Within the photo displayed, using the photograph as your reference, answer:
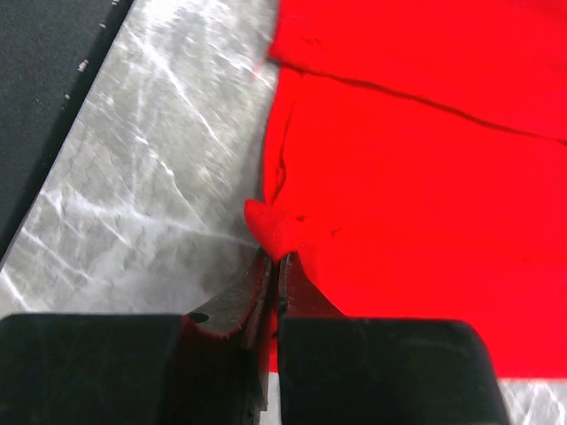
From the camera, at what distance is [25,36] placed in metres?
0.120

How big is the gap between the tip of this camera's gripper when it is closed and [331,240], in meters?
0.032

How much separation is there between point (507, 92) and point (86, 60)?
184 mm

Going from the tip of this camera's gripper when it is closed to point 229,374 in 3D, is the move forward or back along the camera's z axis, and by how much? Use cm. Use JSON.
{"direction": "back", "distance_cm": 9.5}

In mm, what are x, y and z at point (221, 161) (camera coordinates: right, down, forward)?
(-30, -21, 150)

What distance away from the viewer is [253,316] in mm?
78

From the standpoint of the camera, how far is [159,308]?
0.164 metres

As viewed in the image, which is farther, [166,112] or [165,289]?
[165,289]

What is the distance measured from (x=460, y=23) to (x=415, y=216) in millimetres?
90

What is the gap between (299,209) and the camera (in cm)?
16.0

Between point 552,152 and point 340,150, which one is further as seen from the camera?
point 552,152

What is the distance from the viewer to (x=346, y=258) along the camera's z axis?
172mm

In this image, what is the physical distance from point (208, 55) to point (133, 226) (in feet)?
0.256

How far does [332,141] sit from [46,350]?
13.9cm

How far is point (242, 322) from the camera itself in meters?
0.070

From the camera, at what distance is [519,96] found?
168 mm

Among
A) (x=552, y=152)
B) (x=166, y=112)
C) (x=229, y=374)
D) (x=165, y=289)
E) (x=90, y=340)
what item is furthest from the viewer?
(x=552, y=152)

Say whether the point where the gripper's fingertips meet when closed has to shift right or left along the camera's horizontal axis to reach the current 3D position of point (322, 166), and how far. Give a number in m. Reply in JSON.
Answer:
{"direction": "right", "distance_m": 0.020}

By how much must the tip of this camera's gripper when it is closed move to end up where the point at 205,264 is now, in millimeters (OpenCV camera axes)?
(-34, 7, 14)

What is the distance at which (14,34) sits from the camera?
119mm

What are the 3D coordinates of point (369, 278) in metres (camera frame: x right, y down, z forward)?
(0.040, 0.035, 0.177)

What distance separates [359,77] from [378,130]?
26mm

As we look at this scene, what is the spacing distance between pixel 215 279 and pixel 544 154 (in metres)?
0.183

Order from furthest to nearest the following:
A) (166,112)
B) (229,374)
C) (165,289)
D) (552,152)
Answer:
(552,152) > (165,289) > (166,112) > (229,374)

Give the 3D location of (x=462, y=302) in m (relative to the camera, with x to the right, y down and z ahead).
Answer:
(0.098, 0.052, 0.196)

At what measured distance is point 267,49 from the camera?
14.1cm

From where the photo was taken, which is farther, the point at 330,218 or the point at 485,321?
the point at 485,321
